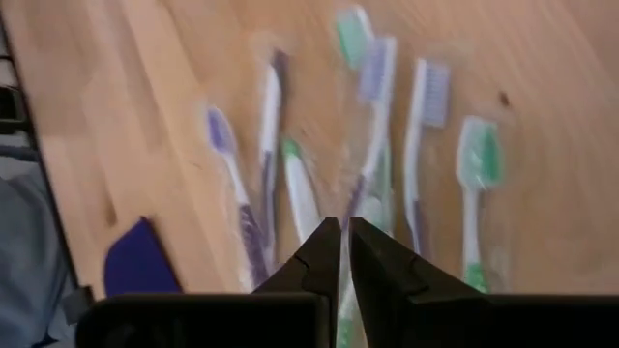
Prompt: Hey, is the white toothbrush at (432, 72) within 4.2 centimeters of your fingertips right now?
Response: no

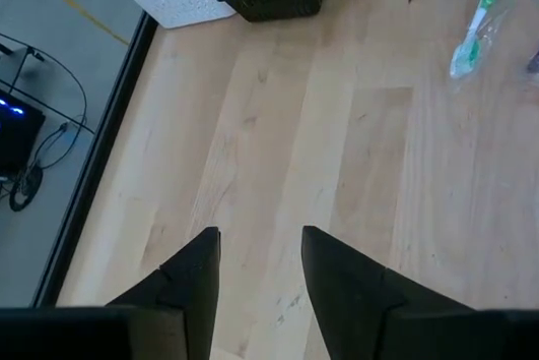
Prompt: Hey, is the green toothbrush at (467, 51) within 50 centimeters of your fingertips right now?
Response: yes

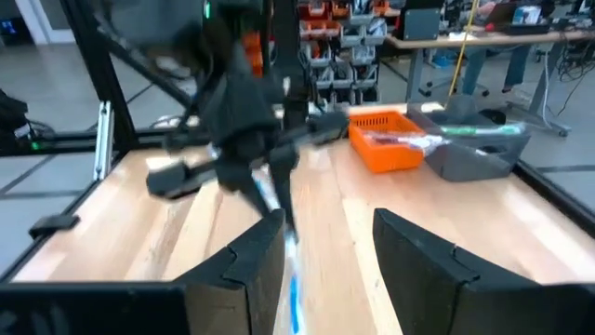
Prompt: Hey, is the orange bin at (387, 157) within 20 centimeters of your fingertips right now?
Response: no

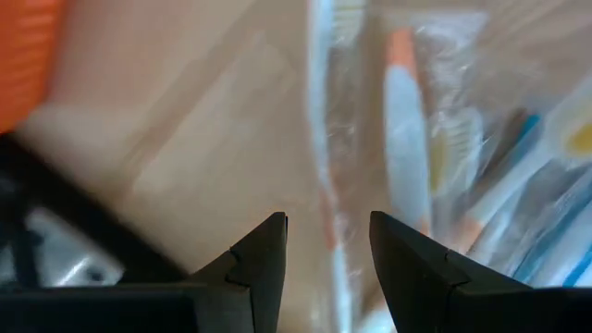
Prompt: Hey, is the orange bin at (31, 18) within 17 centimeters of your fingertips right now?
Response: yes

